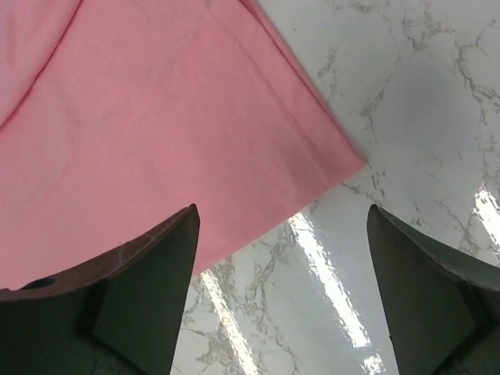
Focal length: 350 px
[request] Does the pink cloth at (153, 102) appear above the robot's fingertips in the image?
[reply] Yes.
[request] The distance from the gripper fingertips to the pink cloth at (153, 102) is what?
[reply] Distance from the fingertips to the pink cloth at (153, 102): 143mm.
